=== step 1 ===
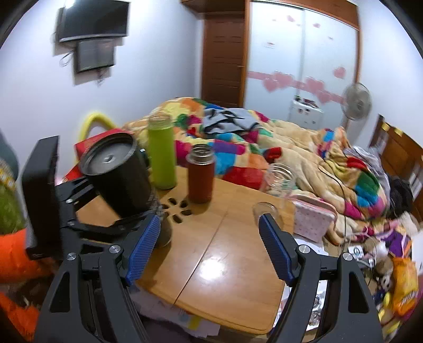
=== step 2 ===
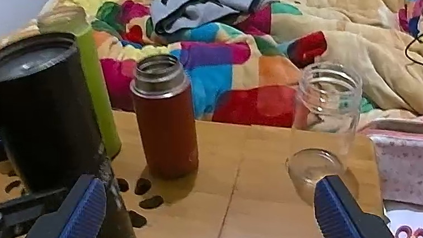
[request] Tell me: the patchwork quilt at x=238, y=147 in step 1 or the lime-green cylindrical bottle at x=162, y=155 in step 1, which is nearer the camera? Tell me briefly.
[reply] The lime-green cylindrical bottle, I think.
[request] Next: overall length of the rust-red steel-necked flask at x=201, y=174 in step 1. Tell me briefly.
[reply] Approximately 14.0 cm.
